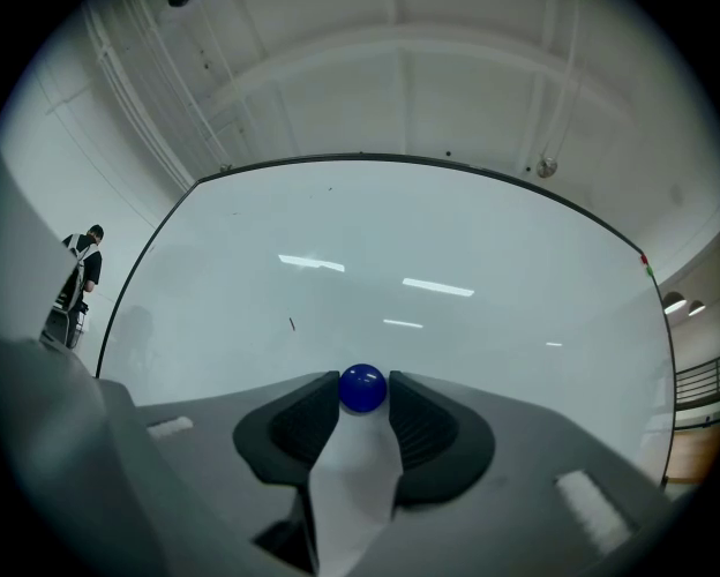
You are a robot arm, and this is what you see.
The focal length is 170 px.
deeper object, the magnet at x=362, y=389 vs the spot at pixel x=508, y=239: The spot at pixel x=508, y=239.
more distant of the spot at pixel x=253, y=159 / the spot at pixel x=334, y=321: The spot at pixel x=253, y=159.
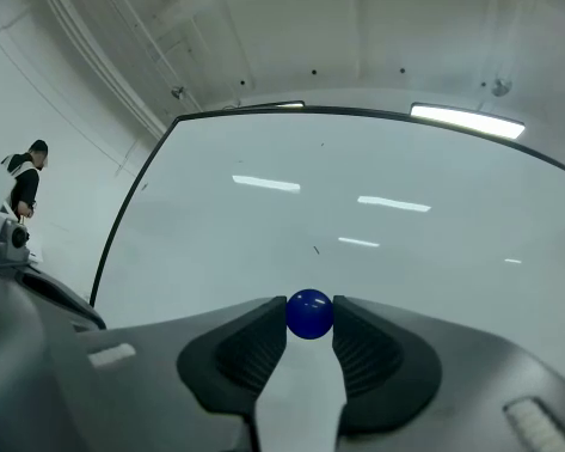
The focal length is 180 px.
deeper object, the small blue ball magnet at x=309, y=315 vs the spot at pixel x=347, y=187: The spot at pixel x=347, y=187.
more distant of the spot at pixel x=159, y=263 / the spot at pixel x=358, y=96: The spot at pixel x=358, y=96.
